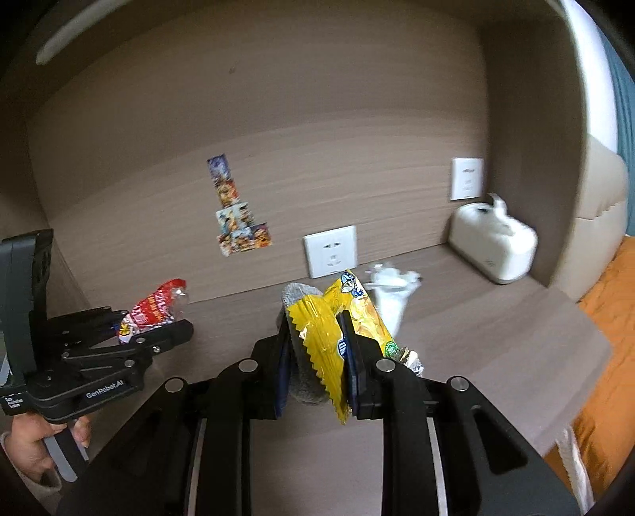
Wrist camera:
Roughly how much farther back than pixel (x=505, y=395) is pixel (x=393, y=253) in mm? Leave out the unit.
272
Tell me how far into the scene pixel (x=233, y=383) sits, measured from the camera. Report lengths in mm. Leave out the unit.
68
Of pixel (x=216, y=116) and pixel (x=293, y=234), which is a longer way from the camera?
pixel (x=293, y=234)
